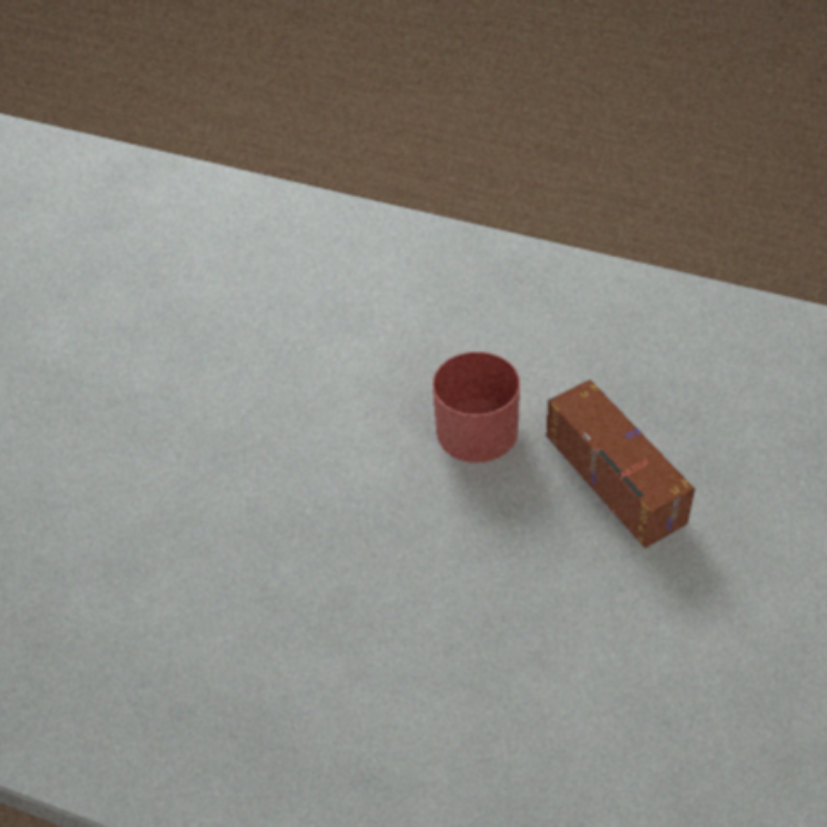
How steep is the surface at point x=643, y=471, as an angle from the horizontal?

0°

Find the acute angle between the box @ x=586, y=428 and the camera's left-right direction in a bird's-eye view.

60°

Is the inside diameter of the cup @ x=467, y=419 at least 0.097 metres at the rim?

No

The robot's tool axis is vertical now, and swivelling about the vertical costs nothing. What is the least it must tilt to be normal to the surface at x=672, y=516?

90°

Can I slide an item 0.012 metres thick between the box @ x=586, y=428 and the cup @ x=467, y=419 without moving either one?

Yes

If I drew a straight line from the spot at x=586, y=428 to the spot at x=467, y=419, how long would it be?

0.082 metres

